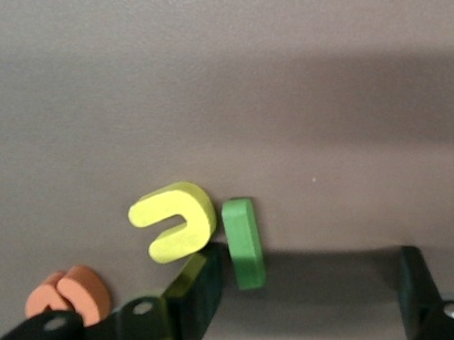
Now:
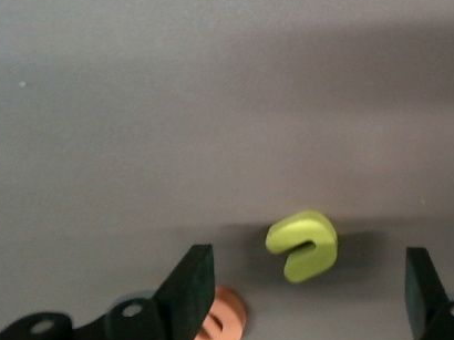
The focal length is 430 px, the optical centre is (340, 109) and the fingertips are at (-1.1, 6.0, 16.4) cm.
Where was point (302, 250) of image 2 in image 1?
[174, 228]
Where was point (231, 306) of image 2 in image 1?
[86, 287]
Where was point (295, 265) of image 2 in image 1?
[162, 243]
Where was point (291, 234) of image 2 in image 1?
[158, 206]
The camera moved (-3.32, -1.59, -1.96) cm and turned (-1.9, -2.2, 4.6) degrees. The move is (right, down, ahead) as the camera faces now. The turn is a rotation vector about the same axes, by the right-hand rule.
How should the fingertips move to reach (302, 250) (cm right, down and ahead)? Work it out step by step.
Match in image 1: (174, 228)
Lens distortion: small
With the camera's turn undone = (174, 228) rotated by (1.9, 2.2, -4.6) degrees = (203, 223)
Shift in x = 203 - 302 = -99 px
Pixels from centre = 203 - 340 = -137 px
Depth = (focal length * move right - pixels from centre * move ahead) / shift = (430 * (-3.32) - (-137) * (-1.96)) / (-99) = (-1427.6 - 268.52) / (-99) = -1696.12 / (-99) = 17.1 cm
Right of the camera = (x - centre x) * depth / focal length = (302 - 340) * 17.1 / 430 = -1.5 cm
Down from the camera = (y - centre y) * depth / focal length = (250 - 109) * 17.1 / 430 = 5.6 cm
From the fingertips = (right, down, depth) - fingertips = (-1.5, 5.6, 17.1) - (-1.1, 6.0, 16.4) = (-0.4, -0.4, 0.7) cm
Is that point where the fingertips would close? maybe
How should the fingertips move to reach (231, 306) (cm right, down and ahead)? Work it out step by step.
Match in image 1: (86, 287)
Lens distortion: small
With the camera's turn undone = (86, 287) rotated by (1.9, 2.2, -4.6) degrees = (125, 285)
Shift in x = 125 - 231 = -106 px
Pixels from centre = 125 - 340 = -215 px
Depth = (focal length * move right - pixels from centre * move ahead) / shift = (430 * (-3.32) - (-215) * (-1.96)) / (-106) = (-1427.6 - 421.4) / (-106) = -1849 / (-106) = 17.4 cm
Right of the camera = (x - centre x) * depth / focal length = (231 - 340) * 17.4 / 430 = -4.4 cm
Down from the camera = (y - centre y) * depth / focal length = (306 - 109) * 17.4 / 430 = 8.0 cm
From the fingertips = (right, down, depth) - fingertips = (-4.4, 8.0, 17.4) - (-1.1, 6.0, 16.4) = (-3.3, 2.0, 1.0) cm
Is that point where the fingertips would close? no
